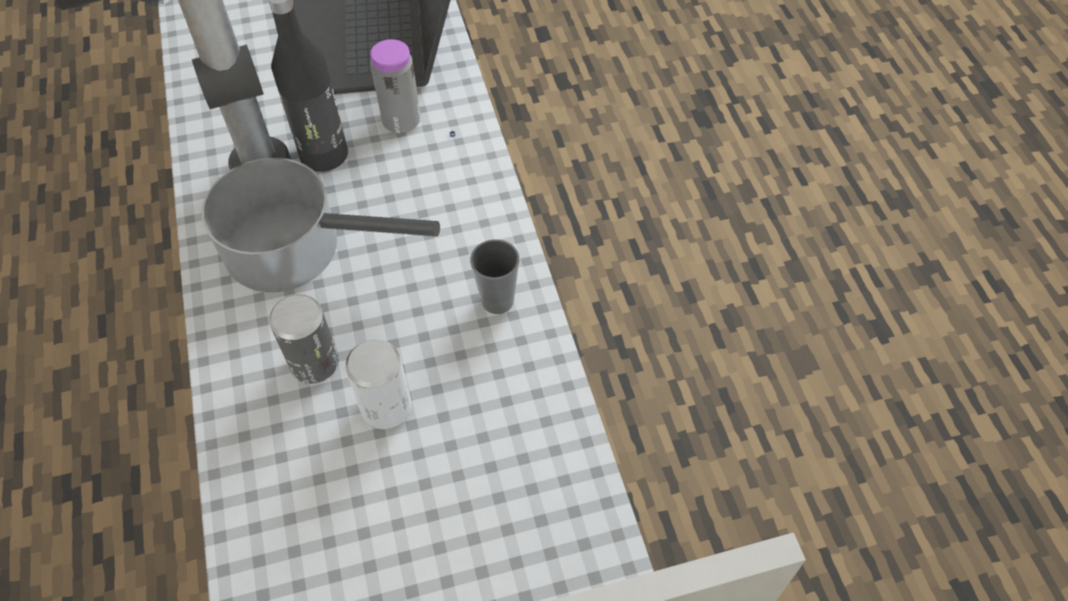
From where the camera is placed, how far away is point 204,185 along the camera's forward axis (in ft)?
4.747

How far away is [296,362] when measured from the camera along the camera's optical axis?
47.54 inches

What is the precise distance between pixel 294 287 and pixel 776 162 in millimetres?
1438

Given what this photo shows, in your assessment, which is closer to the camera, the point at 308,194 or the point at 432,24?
the point at 308,194

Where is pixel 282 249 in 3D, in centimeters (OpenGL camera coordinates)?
(-33.4, 6.7, -126.3)

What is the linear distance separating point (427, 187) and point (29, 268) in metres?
1.280

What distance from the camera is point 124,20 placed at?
2.683 metres

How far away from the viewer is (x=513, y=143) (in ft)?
7.926

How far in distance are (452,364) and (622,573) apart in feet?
1.158

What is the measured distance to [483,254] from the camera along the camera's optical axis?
1.273 meters

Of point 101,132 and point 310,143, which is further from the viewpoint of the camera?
point 101,132

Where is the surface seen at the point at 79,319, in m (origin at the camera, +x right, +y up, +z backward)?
(-1.021, -0.044, -2.134)

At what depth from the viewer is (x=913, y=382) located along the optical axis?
202.9 cm

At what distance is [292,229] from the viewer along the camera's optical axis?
139.5 cm

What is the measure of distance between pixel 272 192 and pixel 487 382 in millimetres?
446

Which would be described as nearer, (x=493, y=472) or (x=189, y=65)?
(x=493, y=472)

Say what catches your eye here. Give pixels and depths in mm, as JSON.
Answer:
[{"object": "bottle", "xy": [306, 93], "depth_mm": 1324}, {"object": "cup", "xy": [496, 265], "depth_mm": 1300}]

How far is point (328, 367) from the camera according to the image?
124.1 centimetres
